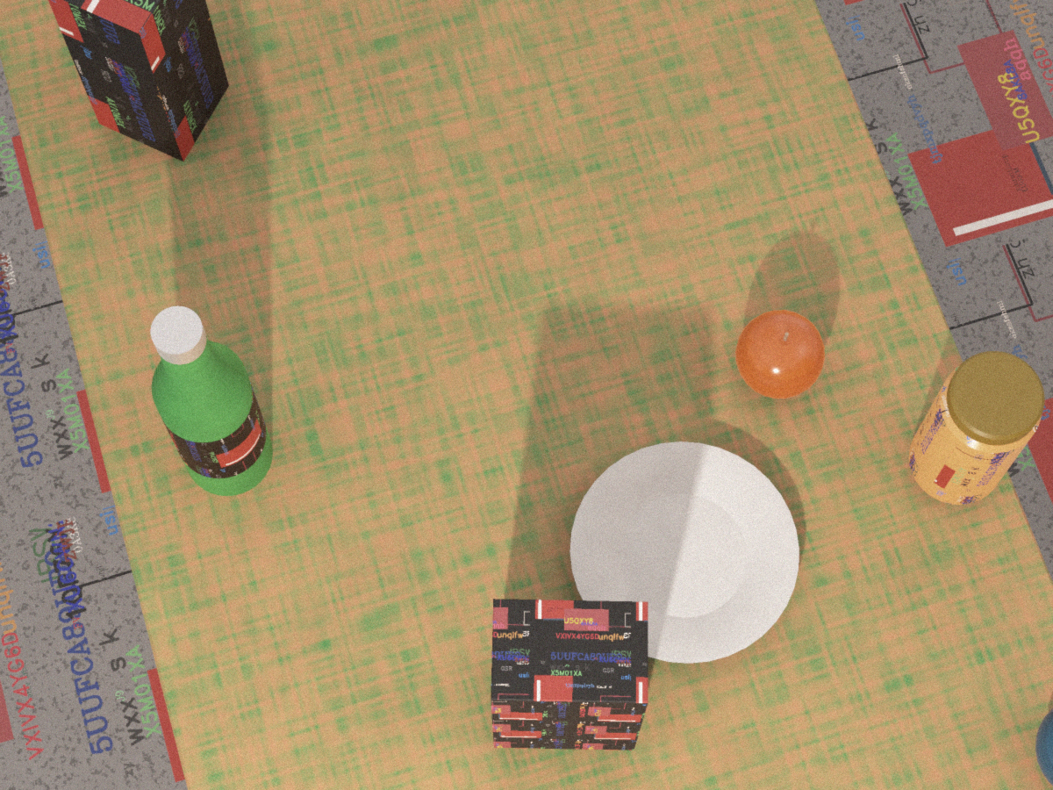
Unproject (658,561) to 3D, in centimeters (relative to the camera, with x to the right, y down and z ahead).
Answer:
(8.9, 11.1, 138.9)

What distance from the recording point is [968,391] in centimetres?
128.8

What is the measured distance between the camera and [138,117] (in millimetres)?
1453

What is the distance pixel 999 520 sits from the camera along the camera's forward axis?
1403mm

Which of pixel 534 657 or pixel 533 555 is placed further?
pixel 533 555

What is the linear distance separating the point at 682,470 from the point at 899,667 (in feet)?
0.638

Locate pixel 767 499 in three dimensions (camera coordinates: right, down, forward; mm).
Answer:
(162, 70, 1393)

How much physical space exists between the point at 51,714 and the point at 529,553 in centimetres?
92.0

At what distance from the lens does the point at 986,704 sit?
136.1cm

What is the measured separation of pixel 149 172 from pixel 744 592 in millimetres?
520

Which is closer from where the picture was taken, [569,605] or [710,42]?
[569,605]

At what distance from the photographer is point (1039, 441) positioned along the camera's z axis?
2.243 meters

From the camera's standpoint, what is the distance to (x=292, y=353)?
1.443 metres

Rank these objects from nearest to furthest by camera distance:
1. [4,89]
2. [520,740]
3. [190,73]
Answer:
[520,740] → [190,73] → [4,89]

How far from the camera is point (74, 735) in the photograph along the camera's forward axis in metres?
2.132

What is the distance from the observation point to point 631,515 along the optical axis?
1.399 meters

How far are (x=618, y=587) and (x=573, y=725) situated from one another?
0.134 meters
